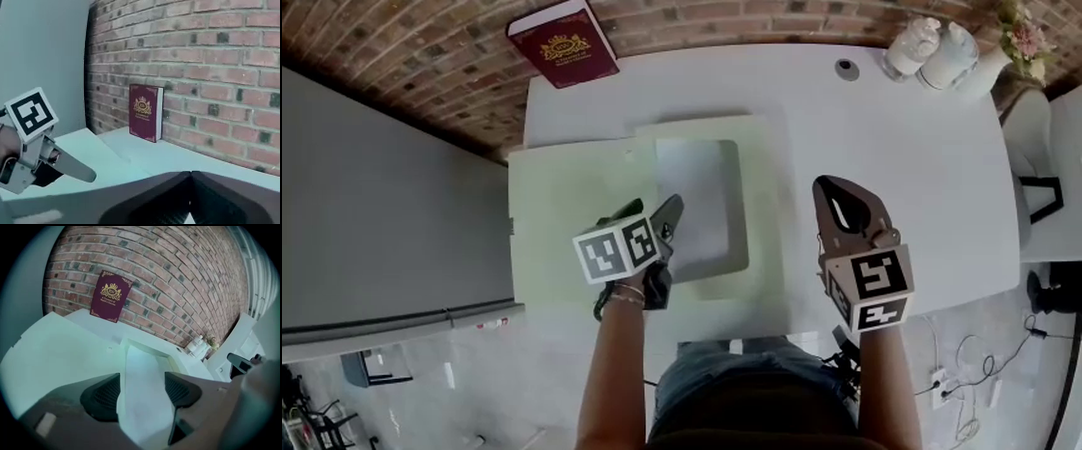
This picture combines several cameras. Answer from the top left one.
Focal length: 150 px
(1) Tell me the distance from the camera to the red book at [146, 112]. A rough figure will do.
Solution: 58 cm
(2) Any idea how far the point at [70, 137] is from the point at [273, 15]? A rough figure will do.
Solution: 79 cm
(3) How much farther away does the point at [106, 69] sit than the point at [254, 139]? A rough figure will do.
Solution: 49 cm
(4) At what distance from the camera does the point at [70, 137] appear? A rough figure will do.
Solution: 58 cm
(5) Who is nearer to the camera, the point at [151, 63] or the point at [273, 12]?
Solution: the point at [273, 12]
